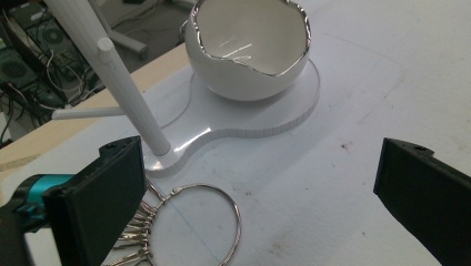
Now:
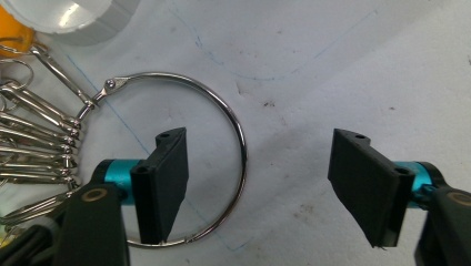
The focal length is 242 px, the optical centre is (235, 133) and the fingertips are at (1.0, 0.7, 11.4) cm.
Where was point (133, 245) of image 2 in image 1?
out of view
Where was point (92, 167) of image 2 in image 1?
[157, 237]
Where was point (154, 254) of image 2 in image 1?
out of view
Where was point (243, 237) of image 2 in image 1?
out of view
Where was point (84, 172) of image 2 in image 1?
[153, 239]
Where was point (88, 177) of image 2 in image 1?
[154, 243]
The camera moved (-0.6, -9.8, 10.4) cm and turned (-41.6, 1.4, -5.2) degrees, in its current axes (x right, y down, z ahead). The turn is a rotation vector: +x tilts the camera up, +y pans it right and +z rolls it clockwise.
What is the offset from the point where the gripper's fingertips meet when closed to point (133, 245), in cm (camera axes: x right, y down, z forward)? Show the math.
Same point in image 1: out of view, so can't triangulate
Estimated depth ≈ 12.1 cm
Right of the camera = (x − centre x) × depth / focal length = (133 − 235) × 12.1 / 242 = -5.1 cm
Down from the camera = (y − centre y) × depth / focal length = (245 − 133) × 12.1 / 242 = 5.6 cm
Offset = (right, down, depth) − fingertips = (-5.1, 5.6, 12.1) − (1.0, 0.7, 11.4) = (-6.1, 4.9, 0.7) cm
Would the fingertips close on that exact spot? no
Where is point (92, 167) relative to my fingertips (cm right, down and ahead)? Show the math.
Same point in image 1: (157, 237)
Lens distortion: small
Without the rotation = (157, 237) rotated by (41.6, -1.4, 5.2) degrees = (151, 45)
Parallax in y = 45 − 167 = -122 px
Pixels from centre = 45 − 133 = -88 px
Depth = (focal length × move down − pixels from centre × move ahead) / parallax = (242 × (-9.8) − (-88) × 10.4) / (-122) = (-2371.6 − (-915.2)) / (-122) = -1456.4 / (-122) = 11.9 cm
Right of the camera = (x − centre x) × depth / focal length = (92 − 235) × 11.9 / 242 = -7.0 cm
Down from the camera = (y − centre y) × depth / focal length = (167 − 133) × 11.9 / 242 = 1.7 cm
Offset = (right, down, depth) − fingertips = (-7.0, 1.7, 11.9) − (1.0, 0.7, 11.4) = (-8.0, 1.0, 0.5) cm
Would the fingertips close on that exact spot? no
